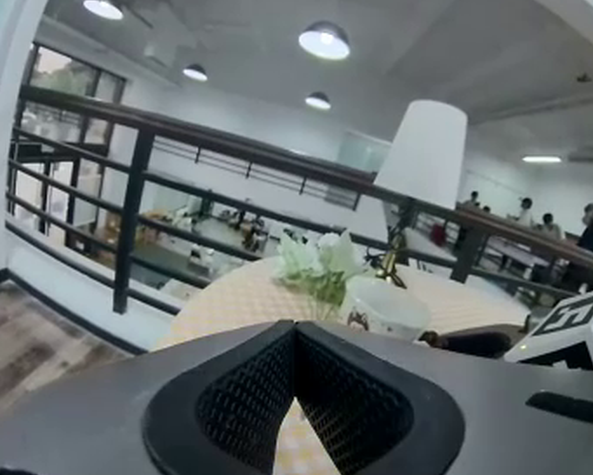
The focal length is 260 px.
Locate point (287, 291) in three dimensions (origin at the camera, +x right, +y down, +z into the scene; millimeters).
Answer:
(-14, 86, 423)

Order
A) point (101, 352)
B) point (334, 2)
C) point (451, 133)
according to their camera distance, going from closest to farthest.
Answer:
point (451, 133) → point (101, 352) → point (334, 2)

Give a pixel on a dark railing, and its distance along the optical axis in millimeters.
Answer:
(134, 166), 868 millimeters

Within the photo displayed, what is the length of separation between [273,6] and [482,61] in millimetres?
3213

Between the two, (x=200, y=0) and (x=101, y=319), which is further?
(x=200, y=0)

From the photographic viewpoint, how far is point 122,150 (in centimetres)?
472.7

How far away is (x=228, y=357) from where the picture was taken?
78 millimetres

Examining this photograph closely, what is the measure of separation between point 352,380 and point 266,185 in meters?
5.59

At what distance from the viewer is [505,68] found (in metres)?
2.83

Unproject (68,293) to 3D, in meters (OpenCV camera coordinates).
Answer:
(-1.096, 0.311, 1.051)

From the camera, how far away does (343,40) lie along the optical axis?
1937mm

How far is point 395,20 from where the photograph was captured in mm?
2652

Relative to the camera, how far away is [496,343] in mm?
230

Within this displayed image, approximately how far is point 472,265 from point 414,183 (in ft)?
2.43

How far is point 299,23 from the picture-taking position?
3.12 metres

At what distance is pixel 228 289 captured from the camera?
374mm

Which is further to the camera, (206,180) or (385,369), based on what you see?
(206,180)

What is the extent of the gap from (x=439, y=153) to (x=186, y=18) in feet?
15.88
